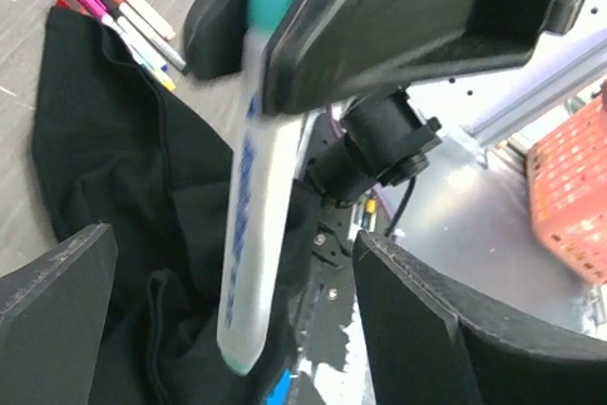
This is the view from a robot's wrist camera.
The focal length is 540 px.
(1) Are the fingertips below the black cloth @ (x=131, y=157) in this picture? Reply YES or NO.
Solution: YES.
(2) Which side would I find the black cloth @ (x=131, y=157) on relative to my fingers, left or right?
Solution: left
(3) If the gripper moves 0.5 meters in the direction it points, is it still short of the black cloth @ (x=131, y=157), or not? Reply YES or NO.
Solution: NO.
